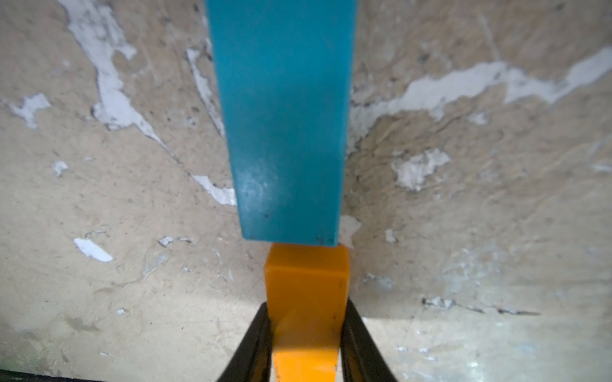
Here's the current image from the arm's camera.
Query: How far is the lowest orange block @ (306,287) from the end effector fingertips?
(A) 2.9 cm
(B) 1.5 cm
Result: A
